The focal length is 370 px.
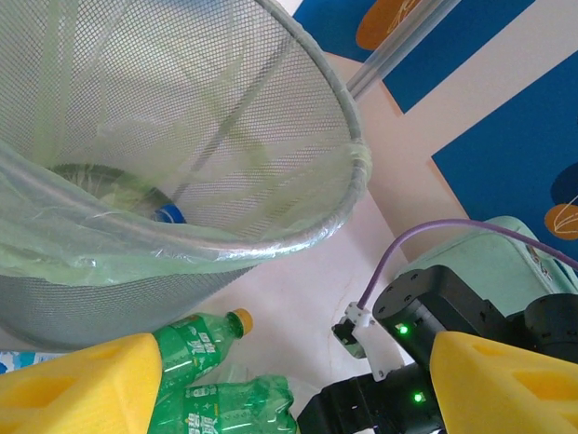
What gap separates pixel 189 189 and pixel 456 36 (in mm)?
596

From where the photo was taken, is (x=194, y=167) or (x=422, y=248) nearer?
(x=194, y=167)

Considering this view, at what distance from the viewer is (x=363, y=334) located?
355 mm

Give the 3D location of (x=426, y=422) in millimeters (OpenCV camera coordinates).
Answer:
(111, 165, 292)

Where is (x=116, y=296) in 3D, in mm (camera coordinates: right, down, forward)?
(-105, 49, 223)

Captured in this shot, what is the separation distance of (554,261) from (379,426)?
0.39 m

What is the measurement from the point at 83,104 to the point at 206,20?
0.472 ft

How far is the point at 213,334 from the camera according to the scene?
37.2 centimetres

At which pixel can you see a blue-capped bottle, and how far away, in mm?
(168,213), 458 mm

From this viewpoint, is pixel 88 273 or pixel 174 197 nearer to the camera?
pixel 88 273

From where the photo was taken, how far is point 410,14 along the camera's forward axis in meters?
0.71

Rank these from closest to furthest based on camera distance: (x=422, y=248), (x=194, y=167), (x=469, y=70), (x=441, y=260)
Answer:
(x=194, y=167) < (x=441, y=260) < (x=469, y=70) < (x=422, y=248)

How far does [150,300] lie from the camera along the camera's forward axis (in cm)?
23.5

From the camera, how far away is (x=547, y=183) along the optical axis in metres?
0.62

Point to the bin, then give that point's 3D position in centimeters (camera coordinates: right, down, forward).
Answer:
[349,132], at (4.6, -6.4, 27.9)

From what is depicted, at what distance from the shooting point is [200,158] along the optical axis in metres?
0.41

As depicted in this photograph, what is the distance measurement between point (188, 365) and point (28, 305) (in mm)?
148

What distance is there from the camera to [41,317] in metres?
0.26

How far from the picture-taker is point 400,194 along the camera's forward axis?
0.81 meters
